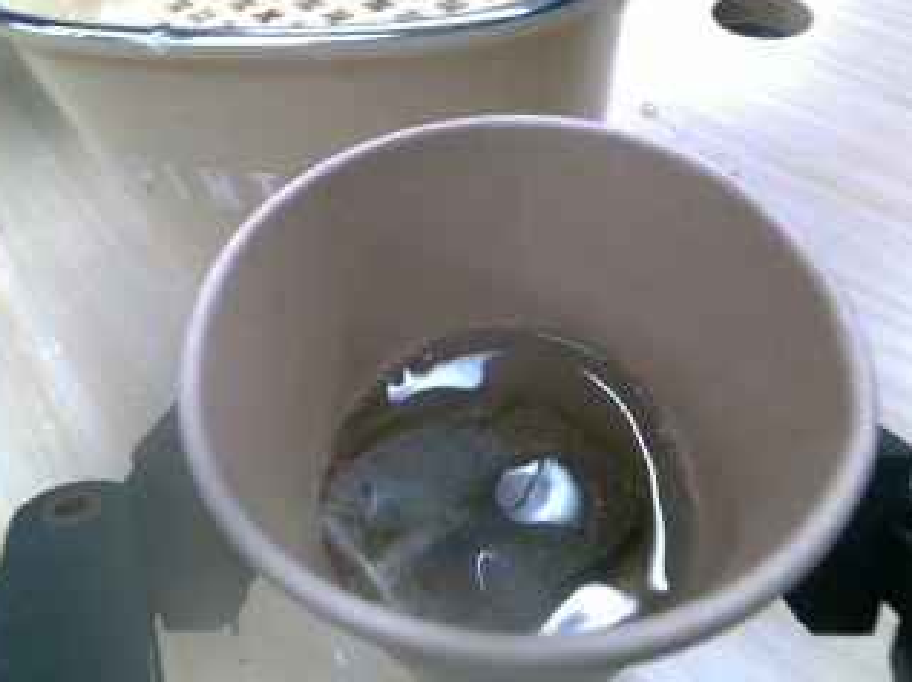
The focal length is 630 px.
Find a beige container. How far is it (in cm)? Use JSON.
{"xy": [539, 223], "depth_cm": 10.0}
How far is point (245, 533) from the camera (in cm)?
5.7
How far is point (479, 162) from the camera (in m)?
0.092
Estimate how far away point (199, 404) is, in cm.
6.6
